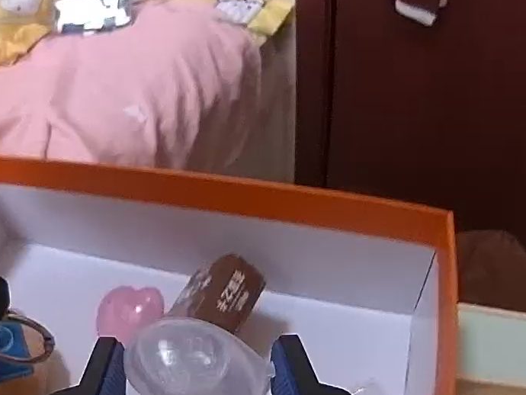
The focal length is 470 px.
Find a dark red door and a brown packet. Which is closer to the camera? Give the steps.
Dark red door: pixel (503, 15), depth ≈ 58.2 cm
Brown packet: pixel (219, 294), depth ≈ 18.7 cm
Comparison: 18.7 < 58.2
Closer to the camera: brown packet
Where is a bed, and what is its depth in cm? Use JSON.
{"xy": [59, 106], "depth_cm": 57.3}
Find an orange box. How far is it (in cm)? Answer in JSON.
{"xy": [445, 320], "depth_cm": 13.8}
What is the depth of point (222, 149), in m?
0.697
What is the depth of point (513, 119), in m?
0.679
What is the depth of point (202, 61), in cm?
64.5
